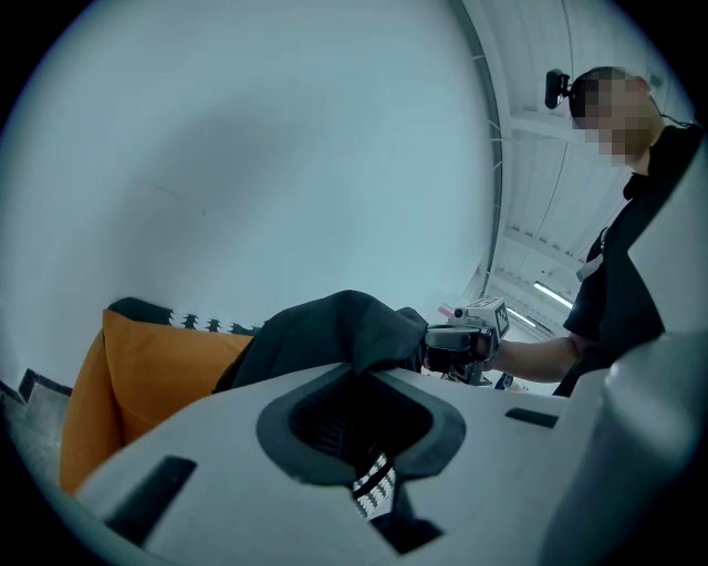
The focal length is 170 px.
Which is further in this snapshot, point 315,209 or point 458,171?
point 458,171

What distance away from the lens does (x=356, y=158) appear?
1.559 feet

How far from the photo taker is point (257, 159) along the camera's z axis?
0.313 metres

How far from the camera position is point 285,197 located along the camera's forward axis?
15.94 inches

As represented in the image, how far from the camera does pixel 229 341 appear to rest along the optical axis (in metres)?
0.360

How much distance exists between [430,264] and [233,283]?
1228 millimetres

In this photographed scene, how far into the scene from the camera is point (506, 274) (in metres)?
3.521

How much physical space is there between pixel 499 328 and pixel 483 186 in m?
1.879

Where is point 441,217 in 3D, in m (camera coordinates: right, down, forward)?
(0.596, -0.445, 1.015)

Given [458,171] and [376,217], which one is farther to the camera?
[458,171]

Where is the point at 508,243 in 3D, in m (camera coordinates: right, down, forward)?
(2.888, -0.729, 2.429)

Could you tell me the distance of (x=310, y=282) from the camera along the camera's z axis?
585 millimetres

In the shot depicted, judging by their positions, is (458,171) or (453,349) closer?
(453,349)

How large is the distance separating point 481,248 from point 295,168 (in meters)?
2.871

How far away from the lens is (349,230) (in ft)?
1.944

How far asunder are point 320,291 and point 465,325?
49.7 cm

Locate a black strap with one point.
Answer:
[372,480]

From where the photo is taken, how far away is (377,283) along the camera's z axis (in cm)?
86.2
